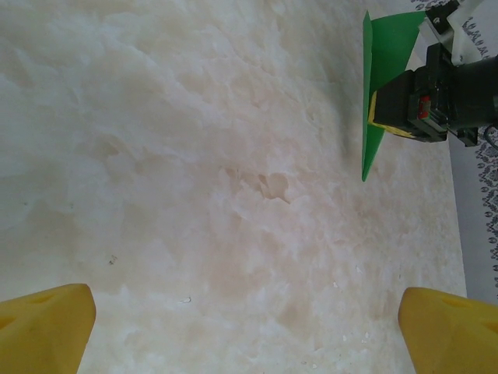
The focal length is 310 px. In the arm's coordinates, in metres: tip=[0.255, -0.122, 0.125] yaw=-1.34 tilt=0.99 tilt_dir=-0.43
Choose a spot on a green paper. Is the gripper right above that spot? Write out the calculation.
Green paper: pixel (390, 37)
Going straight down, the gripper lands at: (108, 287)
Offset right in the image ≈ 0.259 m
Offset up in the image ≈ 0.278 m
Image right, in the arm's axes = (cos(yaw), sin(yaw)) = (cos(-1.34), sin(-1.34)) = (0.229, -0.973)
Image up, in the arm's axes = (-sin(yaw), cos(yaw)) = (0.973, 0.229)
Move = offset right * image right + offset up * image up = 0.259 * (0.229, -0.973) + 0.278 * (0.973, 0.229) = (0.330, -0.188) m
Goal = tip + move = (0.255, -0.122) + (0.330, -0.188) = (0.585, -0.310) m
Distance to move = sqrt(0.330^2 + (-0.188)^2) = 0.380 m
Lined up (within 0.02 m)? 0.380 >= 0.02, so no
